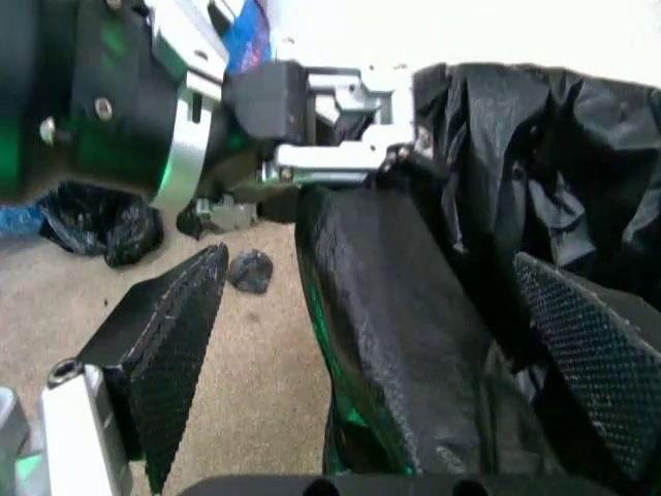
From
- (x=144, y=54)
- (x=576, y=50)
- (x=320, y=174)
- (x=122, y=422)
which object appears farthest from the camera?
(x=576, y=50)

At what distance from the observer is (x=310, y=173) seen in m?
0.138

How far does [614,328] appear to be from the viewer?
7.8cm

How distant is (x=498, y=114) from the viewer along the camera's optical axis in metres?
0.207

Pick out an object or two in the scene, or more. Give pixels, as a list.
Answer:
- bag [392,332]

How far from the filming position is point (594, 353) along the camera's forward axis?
0.084m

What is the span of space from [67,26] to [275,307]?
360 mm

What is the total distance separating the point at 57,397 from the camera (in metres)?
0.061

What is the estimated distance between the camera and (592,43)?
0.354m

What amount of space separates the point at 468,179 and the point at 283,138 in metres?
0.141

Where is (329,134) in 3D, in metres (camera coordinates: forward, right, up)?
(0.150, 0.002, 0.039)

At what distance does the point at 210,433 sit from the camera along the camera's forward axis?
0.350 meters

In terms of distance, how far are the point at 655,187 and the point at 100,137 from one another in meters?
0.285

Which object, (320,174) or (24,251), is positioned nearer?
(320,174)

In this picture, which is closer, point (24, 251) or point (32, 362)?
point (32, 362)

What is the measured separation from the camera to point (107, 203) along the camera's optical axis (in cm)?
45.9

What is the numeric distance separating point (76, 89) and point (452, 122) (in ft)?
0.628

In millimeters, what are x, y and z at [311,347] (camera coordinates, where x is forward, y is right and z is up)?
(412, -18, -90)
